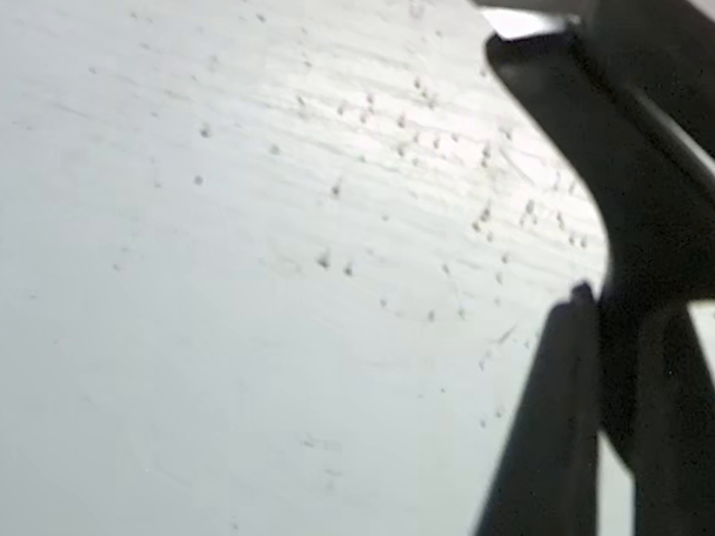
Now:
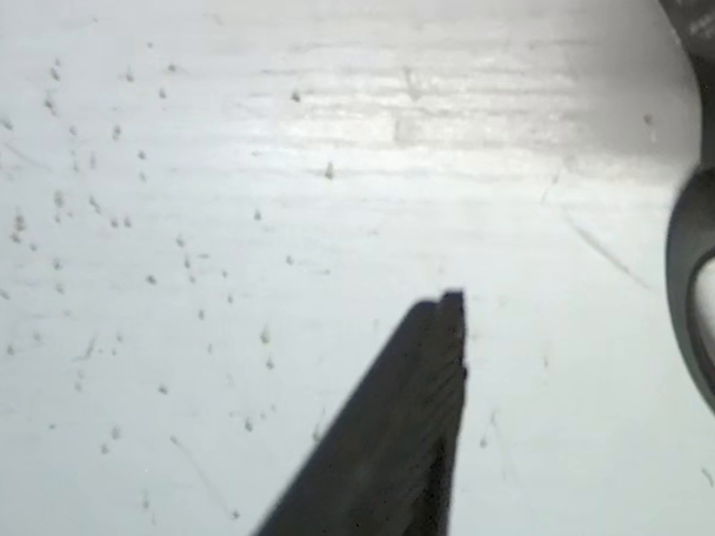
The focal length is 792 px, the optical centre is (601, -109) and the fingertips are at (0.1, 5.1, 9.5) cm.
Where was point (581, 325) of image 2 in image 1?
out of view
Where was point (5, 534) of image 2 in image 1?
[353, 463]
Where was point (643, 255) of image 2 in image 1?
out of view
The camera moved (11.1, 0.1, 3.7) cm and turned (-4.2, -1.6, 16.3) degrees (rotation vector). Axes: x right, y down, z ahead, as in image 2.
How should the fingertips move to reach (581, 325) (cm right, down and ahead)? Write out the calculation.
Same point in image 1: out of view, so can't triangulate
Depth by eye ≈ 14.0 cm
Right of the camera ≈ -0.4 cm
Down from the camera ≈ 7.2 cm
Offset = (right, down, depth) - fingertips = (-0.4, 7.2, 14.0) - (0.1, 5.1, 9.5) = (-0.5, 2.1, 4.5) cm
Between the fingers? no
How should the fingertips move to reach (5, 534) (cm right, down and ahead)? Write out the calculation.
Same point in image 1: (353, 463)
Lens distortion: small
Corrected for the turn = (353, 463) rotated by (4.2, 1.6, -16.3) degrees = (541, 417)
Disparity in x = 541 - 5 = 536 px
Pixels from centre = 541 - 601 = -60 px
Depth = (focal length · move right - pixels from centre · move ahead) / disparity = (792 · 11.1 - (-60) · 3.7) / 536 = (8791.2 - (-222)) / 536 = 9013.2 / 536 = 16.8 cm
Right of the camera ≈ -12.7 cm
Down from the camera ≈ 12.8 cm
Offset = (right, down, depth) - fingertips = (-12.7, 12.8, 16.8) - (0.1, 5.1, 9.5) = (-12.8, 7.7, 7.3) cm
Between the fingers? no
